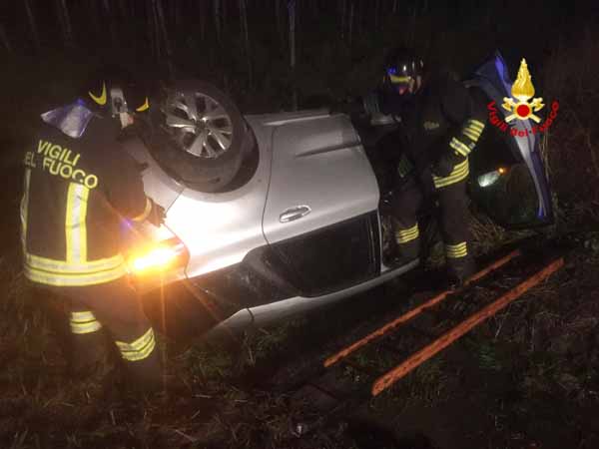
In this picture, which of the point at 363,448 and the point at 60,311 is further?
the point at 60,311

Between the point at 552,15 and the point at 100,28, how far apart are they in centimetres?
1003

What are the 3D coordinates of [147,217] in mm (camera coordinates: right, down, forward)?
(-812, -40, 2854)

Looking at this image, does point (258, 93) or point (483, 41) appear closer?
point (258, 93)

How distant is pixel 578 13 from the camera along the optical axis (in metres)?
11.8

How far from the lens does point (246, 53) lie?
948cm

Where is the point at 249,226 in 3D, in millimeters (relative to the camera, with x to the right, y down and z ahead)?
(-297, 15, 3148)

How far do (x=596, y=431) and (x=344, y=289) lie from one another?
1678mm

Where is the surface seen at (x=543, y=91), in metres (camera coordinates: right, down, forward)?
(2.86, -1.56, 6.27)

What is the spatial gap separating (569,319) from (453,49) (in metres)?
7.54

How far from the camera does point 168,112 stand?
10.5ft

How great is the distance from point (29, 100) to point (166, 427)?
579cm

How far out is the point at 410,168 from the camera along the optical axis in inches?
163

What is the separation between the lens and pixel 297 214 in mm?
3309

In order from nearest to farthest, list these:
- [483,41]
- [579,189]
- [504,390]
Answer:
[504,390], [579,189], [483,41]

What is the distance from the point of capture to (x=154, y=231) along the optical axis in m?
2.97

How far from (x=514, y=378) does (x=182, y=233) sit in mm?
2315

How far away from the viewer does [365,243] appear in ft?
12.0

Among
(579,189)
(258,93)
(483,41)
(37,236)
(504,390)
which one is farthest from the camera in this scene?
(483,41)

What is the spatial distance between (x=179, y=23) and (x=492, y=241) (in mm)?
8893

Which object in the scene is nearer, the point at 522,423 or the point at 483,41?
the point at 522,423

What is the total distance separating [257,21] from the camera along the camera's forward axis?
12.0 metres

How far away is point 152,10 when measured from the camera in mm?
10688
